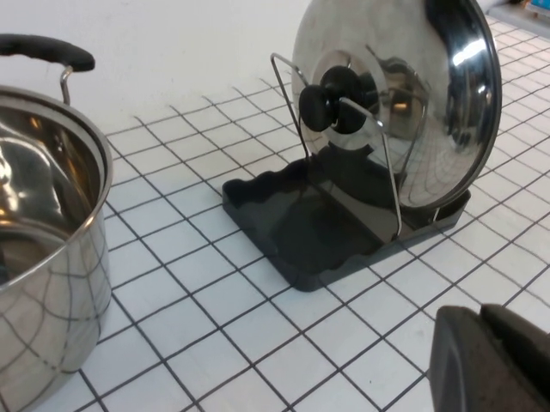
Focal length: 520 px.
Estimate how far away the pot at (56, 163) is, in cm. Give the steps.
Actual size ≈ 25.7 cm
Edge pixels: (56, 40), (56, 389)
Size in pixels = 389 - 40 = 349 px
Depth = focal length · actual size / size in pixels = 520 · 25.7 / 349 = 38.3 cm
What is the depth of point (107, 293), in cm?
38.1
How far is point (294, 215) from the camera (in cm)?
51.3
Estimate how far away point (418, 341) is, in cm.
40.7
